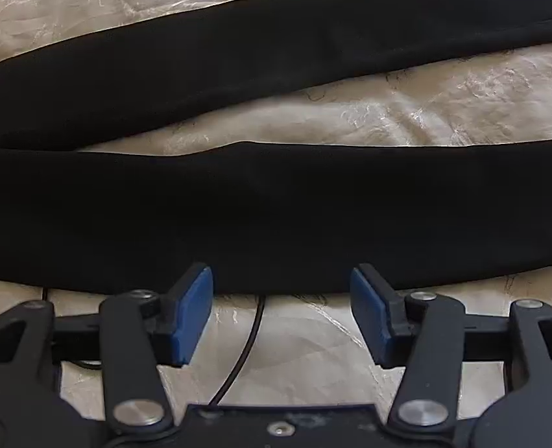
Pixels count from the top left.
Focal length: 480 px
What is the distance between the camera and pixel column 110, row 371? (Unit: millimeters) 70 mm
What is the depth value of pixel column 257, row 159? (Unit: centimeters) 37.0 cm
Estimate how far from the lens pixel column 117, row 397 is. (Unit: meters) 0.064 m
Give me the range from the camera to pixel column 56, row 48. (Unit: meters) 0.472 m
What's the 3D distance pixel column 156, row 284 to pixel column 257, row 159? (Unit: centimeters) 12.2 cm
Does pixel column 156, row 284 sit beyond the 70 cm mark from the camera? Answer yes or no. no
